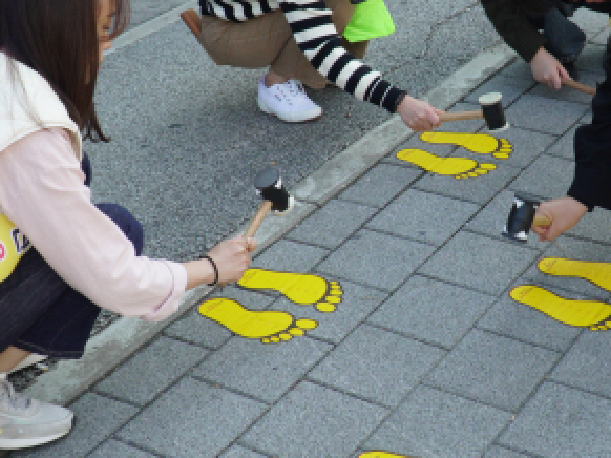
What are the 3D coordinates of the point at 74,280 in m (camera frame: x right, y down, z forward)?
(-0.48, 0.11, 2.26)

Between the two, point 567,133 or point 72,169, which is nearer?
point 72,169

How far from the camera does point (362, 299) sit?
114 inches

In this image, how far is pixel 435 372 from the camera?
2.57 metres

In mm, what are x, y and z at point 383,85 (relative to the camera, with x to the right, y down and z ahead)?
(251, -464, 3325)

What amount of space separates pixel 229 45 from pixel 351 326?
1.55 m

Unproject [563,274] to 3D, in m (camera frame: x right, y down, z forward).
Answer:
(0.73, 0.13, 2.87)

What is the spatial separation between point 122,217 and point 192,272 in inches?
12.7

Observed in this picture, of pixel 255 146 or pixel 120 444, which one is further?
pixel 255 146

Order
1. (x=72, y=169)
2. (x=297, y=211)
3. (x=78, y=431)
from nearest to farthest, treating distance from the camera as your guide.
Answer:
(x=72, y=169) < (x=78, y=431) < (x=297, y=211)

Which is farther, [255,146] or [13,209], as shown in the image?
[255,146]

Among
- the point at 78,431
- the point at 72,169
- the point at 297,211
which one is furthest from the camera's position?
the point at 297,211

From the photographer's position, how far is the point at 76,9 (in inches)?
87.3

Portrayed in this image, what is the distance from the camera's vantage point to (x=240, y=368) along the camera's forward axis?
2696 millimetres

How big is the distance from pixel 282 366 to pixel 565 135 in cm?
149

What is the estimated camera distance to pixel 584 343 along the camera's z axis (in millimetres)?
2586

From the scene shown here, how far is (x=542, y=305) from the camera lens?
9.04 feet

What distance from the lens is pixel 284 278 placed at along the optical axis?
304 cm

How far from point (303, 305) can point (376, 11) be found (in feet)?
4.60

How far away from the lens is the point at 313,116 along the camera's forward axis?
395 centimetres

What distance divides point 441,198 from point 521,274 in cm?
50

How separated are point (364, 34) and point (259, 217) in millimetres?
1362

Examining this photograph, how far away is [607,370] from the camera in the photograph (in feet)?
8.14
